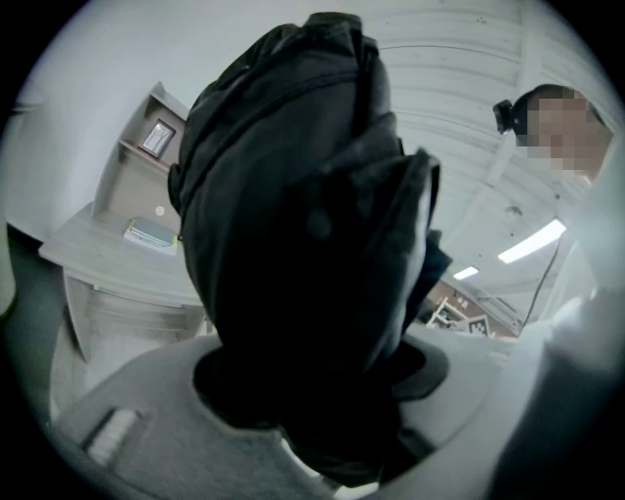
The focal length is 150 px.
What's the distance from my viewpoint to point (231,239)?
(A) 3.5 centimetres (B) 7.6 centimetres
B
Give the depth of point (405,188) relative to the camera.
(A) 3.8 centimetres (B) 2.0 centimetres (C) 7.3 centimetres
C
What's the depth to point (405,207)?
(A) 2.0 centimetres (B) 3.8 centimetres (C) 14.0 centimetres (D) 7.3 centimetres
D
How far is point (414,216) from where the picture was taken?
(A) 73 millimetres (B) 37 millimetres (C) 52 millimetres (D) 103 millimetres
A
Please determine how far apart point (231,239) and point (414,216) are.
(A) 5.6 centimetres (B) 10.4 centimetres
B
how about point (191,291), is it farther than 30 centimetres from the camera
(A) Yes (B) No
A
